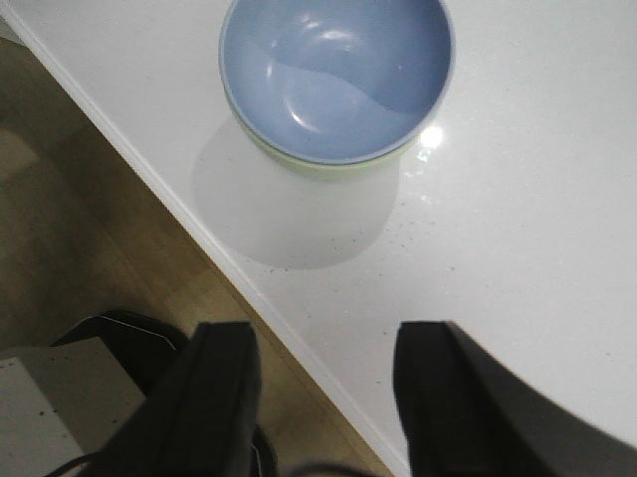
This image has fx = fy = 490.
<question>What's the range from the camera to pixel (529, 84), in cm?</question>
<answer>I'd estimate 36.6 centimeters.</answer>
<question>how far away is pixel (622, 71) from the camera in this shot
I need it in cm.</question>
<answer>37.3 centimeters from the camera.</answer>
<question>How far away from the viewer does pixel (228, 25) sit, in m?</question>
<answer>It's roughly 0.284 meters from the lens.</answer>
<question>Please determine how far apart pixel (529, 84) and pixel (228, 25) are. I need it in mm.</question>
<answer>They're about 224 millimeters apart.</answer>
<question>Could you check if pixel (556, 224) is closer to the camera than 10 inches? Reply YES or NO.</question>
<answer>NO</answer>
